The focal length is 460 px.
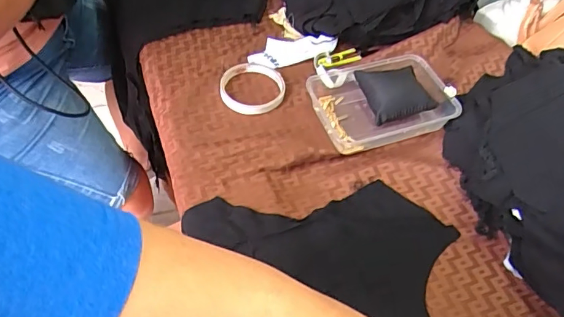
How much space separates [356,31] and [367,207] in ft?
0.903

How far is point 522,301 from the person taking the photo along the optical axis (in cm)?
48.3

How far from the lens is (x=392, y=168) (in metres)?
0.563

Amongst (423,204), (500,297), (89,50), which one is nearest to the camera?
(500,297)

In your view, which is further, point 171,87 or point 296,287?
point 171,87

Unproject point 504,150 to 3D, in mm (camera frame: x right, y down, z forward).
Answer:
(230, -9, 472)

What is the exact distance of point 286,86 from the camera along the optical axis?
2.008ft

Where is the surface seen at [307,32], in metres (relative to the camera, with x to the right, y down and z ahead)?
(0.037, -0.183, 0.661)

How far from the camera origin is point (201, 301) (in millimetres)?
214

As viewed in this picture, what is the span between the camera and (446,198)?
54.6 centimetres

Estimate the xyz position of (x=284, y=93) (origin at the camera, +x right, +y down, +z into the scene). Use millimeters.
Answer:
(3, -86, 597)

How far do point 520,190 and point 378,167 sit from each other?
6.28 inches

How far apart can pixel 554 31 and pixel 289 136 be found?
440 millimetres

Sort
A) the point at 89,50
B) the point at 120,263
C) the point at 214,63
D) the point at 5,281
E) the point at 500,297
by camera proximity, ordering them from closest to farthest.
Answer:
the point at 5,281, the point at 120,263, the point at 500,297, the point at 214,63, the point at 89,50

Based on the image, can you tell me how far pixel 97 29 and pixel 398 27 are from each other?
1.949ft

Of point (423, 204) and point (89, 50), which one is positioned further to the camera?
point (89, 50)

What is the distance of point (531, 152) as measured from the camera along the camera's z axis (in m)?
0.458

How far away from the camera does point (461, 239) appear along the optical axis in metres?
0.517

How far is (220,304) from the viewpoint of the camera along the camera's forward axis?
0.218 metres

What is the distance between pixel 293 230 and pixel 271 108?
16.8 centimetres

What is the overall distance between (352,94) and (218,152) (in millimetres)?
206

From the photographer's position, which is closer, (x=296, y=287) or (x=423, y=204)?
(x=296, y=287)

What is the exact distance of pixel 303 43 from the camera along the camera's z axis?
0.660 metres
